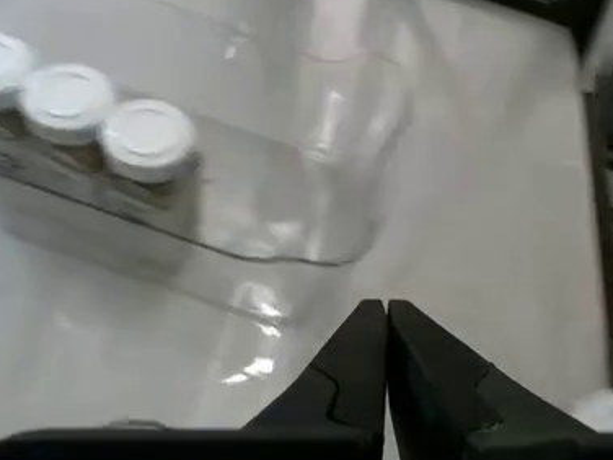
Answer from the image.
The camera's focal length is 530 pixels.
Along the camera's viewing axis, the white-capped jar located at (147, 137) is eleven inches out.
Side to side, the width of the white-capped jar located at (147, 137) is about two inches.
